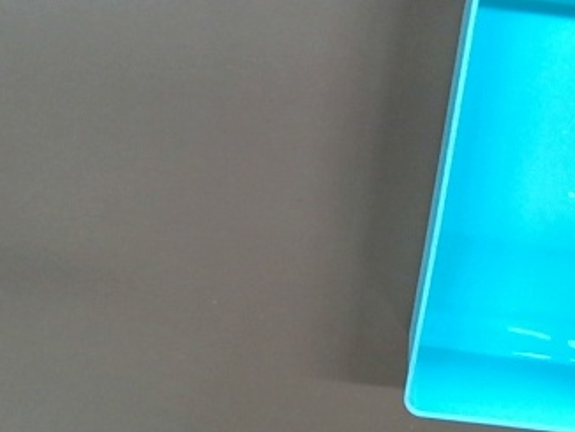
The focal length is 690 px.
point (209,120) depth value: 57 cm.
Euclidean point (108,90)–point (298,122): 16 cm.
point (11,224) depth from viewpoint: 61 cm.
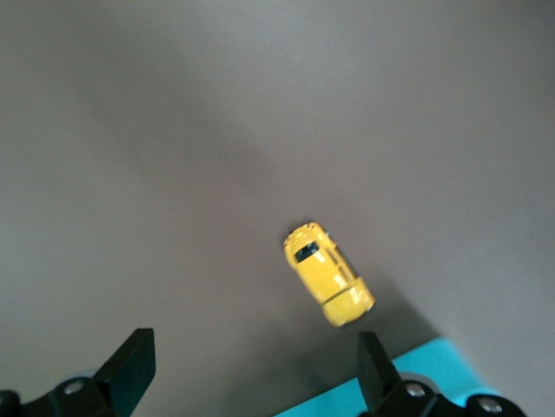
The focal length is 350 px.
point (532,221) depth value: 32 cm.
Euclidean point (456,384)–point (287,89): 30 cm.
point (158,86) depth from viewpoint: 36 cm.
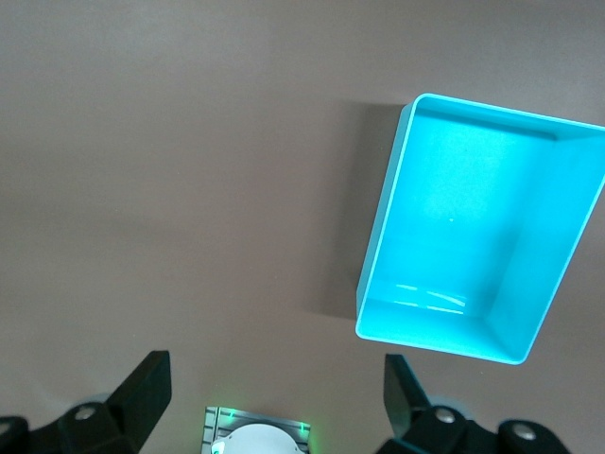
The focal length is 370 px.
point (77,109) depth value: 52 cm.
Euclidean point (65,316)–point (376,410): 57 cm.
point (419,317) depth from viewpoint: 57 cm.
